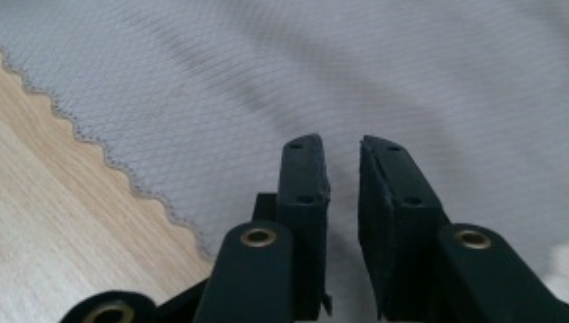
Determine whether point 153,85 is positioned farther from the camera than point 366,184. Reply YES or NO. YES
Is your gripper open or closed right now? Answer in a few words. Slightly open
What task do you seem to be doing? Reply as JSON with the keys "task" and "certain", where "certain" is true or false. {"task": "handling or folding a cloth", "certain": false}
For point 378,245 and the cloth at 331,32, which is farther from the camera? the cloth at 331,32
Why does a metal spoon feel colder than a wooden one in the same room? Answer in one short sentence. Metal conducts heat away from your skin faster than wood does.
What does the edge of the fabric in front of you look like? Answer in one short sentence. It has a wavy, scalloped edge with a darker trim.
